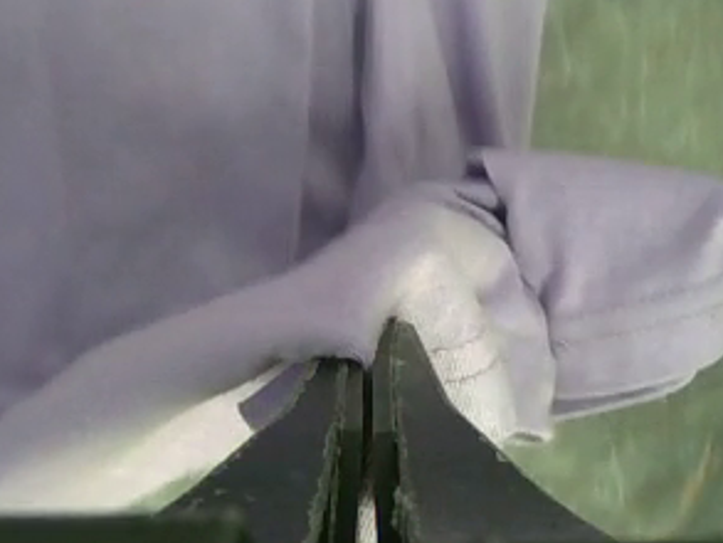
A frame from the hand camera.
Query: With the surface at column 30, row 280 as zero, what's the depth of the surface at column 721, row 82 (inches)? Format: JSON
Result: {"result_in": 6.8}
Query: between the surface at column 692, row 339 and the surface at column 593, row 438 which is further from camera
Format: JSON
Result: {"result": "surface at column 593, row 438"}
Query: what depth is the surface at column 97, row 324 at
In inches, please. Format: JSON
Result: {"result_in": 9.8}
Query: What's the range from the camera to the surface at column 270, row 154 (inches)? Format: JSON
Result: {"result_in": 10.5}
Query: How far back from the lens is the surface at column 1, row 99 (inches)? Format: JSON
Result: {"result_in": 8.6}
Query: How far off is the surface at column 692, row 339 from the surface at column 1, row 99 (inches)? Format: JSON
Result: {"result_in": 6.7}
